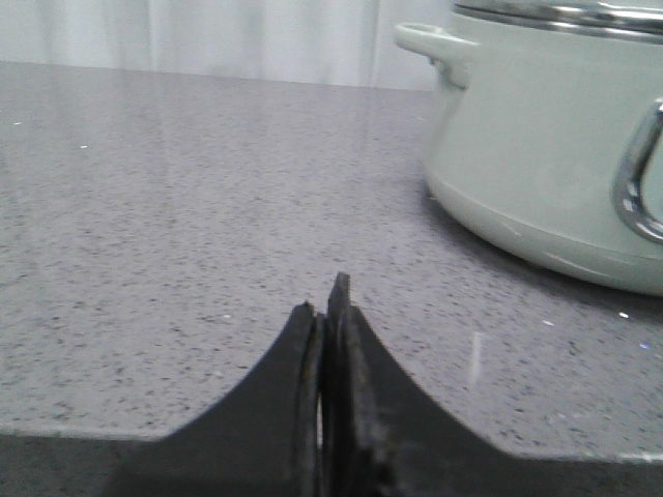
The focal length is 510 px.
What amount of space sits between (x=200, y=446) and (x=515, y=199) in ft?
0.796

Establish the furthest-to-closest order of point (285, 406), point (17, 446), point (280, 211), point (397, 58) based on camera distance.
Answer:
point (397, 58), point (280, 211), point (17, 446), point (285, 406)

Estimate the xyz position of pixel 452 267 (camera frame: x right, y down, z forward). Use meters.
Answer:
(0.071, 0.025, 0.300)

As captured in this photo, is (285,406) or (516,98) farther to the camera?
(516,98)

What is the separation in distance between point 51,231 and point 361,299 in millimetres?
192

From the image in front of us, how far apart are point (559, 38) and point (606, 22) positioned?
0.065 ft

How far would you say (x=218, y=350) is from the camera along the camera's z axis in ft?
0.730

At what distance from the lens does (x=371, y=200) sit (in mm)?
382

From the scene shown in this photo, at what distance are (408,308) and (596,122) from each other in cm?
12.4

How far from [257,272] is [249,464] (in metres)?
0.225

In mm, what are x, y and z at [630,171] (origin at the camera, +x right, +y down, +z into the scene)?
(135, -25, 232)

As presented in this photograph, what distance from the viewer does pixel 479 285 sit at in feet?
0.932

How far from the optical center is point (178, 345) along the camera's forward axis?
223 mm

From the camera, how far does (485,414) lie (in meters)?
0.199

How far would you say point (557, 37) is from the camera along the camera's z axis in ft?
0.785

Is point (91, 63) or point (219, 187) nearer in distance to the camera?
point (219, 187)

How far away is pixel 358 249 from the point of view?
0.313 meters

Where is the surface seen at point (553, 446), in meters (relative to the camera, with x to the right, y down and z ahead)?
(0.081, 0.081, 0.188)

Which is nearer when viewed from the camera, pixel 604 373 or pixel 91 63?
pixel 604 373

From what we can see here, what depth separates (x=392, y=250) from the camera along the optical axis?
315 mm

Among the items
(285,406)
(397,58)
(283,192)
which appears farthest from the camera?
(397,58)

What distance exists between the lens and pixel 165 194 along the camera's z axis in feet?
1.205

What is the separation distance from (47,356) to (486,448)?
0.203 metres
